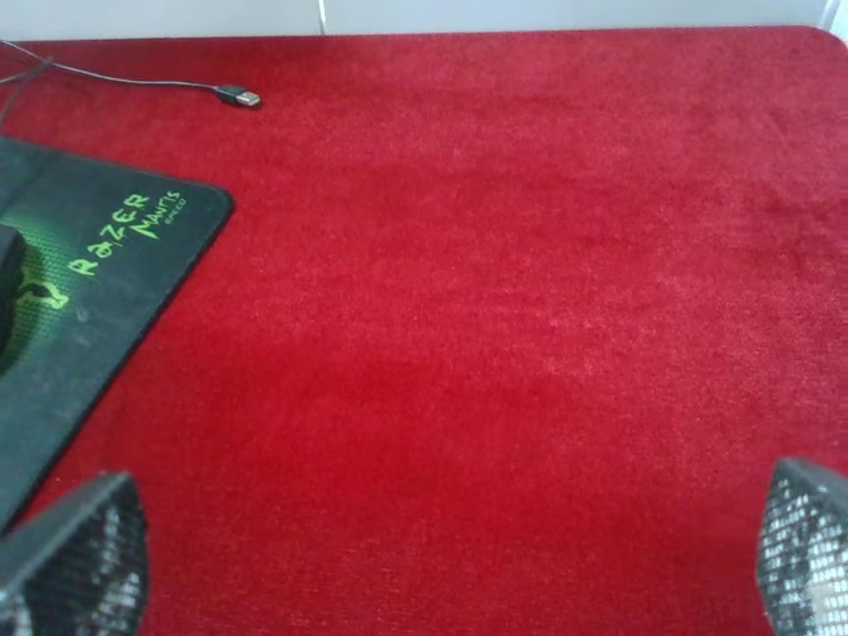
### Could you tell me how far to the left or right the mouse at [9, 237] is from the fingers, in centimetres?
Around 23.0 cm left.

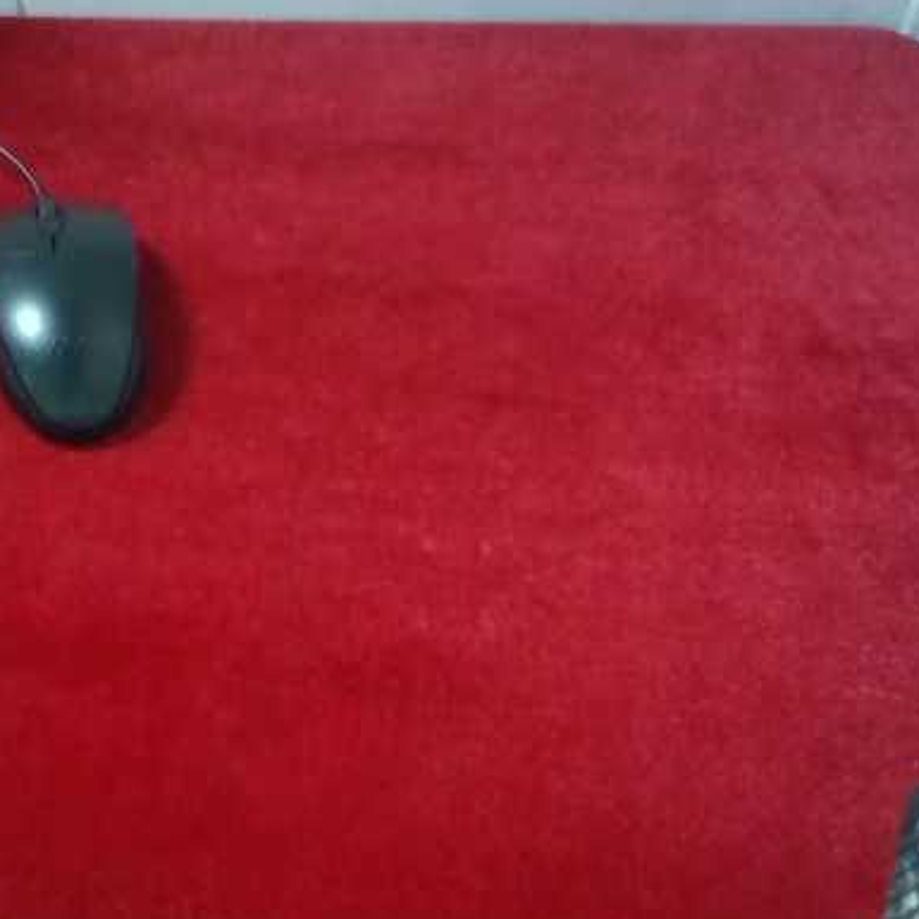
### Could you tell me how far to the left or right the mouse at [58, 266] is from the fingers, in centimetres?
Around 6.8 cm left.

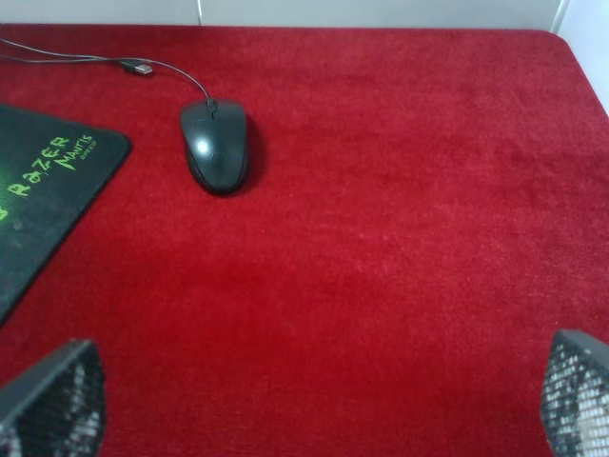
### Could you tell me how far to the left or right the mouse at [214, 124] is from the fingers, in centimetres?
Around 6.8 cm left.

